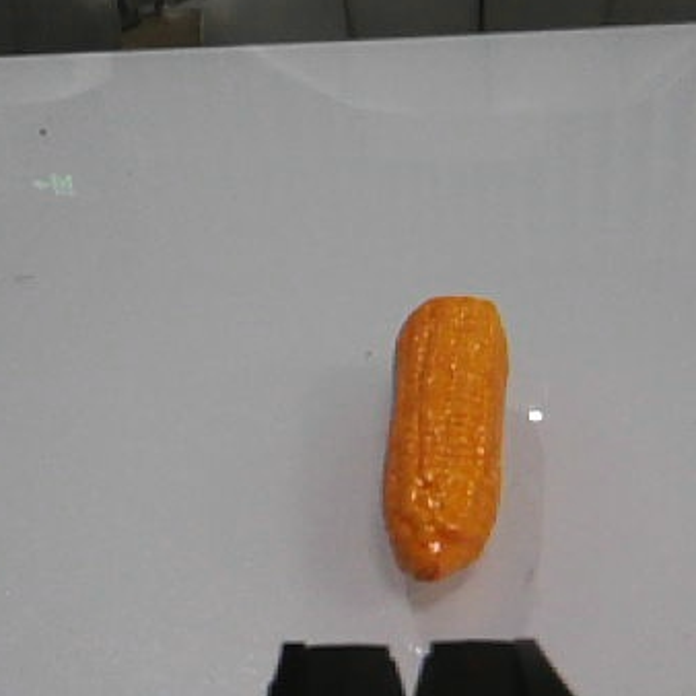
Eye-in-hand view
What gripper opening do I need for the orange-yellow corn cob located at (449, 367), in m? In reality, the orange-yellow corn cob located at (449, 367) is 0.037 metres wide.
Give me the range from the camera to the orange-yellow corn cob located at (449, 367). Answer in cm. Seen from the camera, the orange-yellow corn cob located at (449, 367) lies at a depth of 35.5 centimetres.
